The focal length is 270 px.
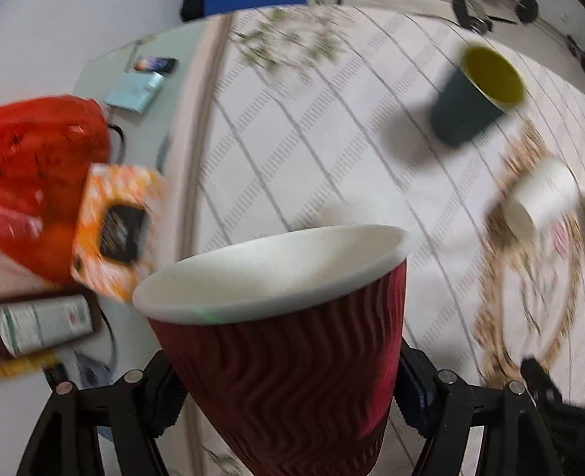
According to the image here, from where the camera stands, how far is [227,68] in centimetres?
27.7

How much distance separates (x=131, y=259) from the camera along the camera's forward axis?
220 millimetres

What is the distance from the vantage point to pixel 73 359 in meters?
0.281

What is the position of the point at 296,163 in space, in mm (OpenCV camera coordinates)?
(4, -75, 259)

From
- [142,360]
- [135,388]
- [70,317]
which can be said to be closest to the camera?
[135,388]

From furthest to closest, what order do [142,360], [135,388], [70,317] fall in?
[142,360] → [70,317] → [135,388]

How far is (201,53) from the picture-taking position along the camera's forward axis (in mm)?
284

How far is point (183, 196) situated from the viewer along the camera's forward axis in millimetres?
269

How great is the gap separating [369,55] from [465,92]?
142 millimetres

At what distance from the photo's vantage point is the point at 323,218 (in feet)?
0.831

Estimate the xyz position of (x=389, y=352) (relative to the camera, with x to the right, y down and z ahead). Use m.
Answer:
(0.028, 0.032, 0.067)

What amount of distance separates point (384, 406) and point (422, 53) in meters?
0.371

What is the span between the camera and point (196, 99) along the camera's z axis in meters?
0.278

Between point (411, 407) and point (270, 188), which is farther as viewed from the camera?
point (270, 188)

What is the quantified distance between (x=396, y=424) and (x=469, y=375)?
0.101 meters

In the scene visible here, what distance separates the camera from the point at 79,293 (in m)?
0.239

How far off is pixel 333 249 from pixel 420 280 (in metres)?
0.154

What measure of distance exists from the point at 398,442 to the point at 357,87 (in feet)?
1.350

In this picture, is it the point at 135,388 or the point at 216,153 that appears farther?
the point at 216,153

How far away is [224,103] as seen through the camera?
274 millimetres

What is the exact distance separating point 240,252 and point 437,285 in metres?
0.205

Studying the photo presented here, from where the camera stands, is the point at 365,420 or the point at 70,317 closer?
the point at 365,420

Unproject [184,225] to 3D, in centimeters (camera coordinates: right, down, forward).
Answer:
(-11.6, -1.4, 26.8)
